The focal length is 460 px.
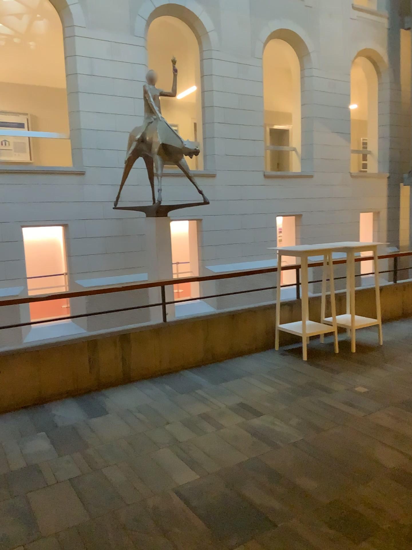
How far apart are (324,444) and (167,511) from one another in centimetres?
118

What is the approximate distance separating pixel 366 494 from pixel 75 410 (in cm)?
232

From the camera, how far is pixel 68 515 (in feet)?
7.92

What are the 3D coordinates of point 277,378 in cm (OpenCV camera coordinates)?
(68, 104, 435)

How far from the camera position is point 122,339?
4418mm

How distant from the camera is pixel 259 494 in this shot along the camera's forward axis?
8.30ft

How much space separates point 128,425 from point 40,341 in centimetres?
125

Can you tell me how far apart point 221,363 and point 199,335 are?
403mm

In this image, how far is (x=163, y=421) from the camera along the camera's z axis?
3486 millimetres

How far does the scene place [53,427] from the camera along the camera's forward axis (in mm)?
3443

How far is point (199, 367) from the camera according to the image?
15.8 ft

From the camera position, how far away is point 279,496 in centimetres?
251

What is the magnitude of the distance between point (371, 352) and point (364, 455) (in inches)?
89.7

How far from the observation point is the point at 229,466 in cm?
283

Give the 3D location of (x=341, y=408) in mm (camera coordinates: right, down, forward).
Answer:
(1070, 1094, 3586)

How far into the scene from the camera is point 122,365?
14.5 ft

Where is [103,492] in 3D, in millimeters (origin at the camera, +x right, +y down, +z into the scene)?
(-586, 1278, 2617)
